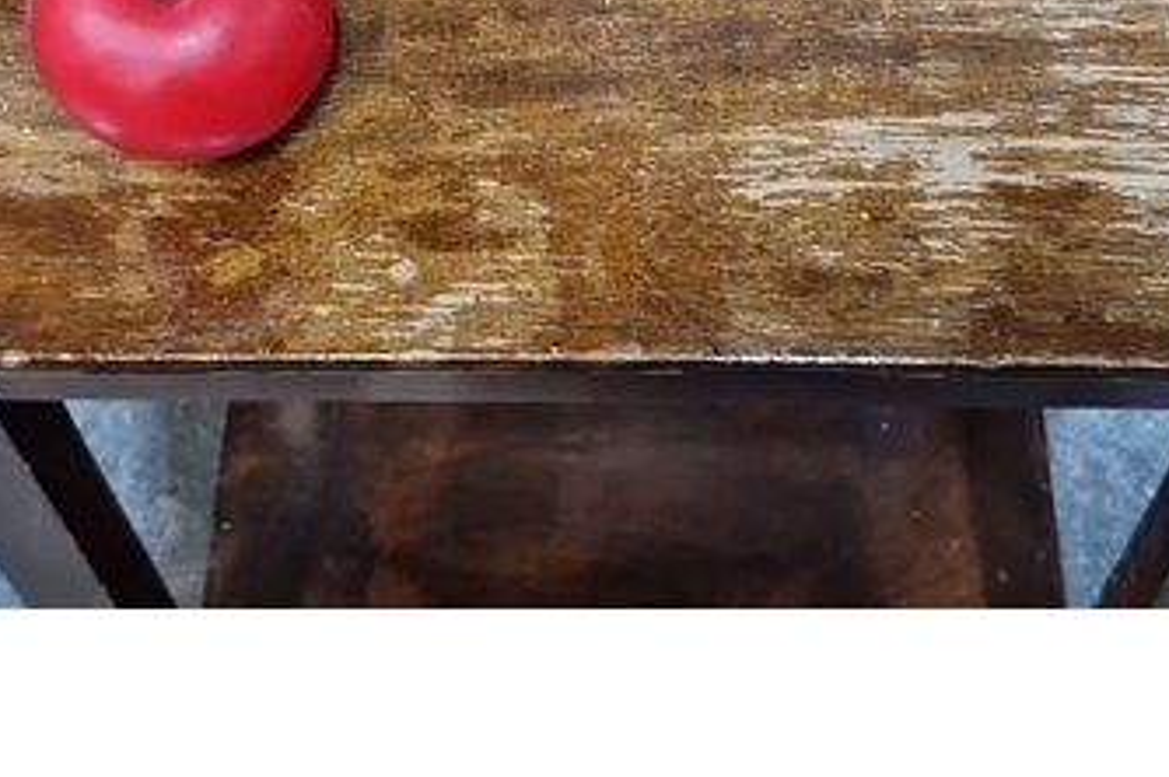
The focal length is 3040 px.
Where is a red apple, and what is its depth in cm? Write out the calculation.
Location: (180, 19)
Endpoints: (26, 1), (334, 36)
Size in pixels = √((334 - 26)² + (36 - 1)²) = 310 px
Actual size ≈ 8.1 cm
Distance = focal length · actual size / size in pixels = 3040 · 8.1 / 310 = 79.4 cm
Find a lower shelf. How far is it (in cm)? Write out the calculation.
Location: (635, 502)
Endpoints: (222, 502), (1048, 509)
Size in pixels = √((1048 - 222)² + (509 - 502)²) = 826 px
Actual size ≈ 29.9 cm
Distance = focal length · actual size / size in pixels = 3040 · 29.9 / 826 = 110.0 cm
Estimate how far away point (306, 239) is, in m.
0.820
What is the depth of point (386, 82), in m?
0.844
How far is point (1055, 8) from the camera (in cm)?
86.0
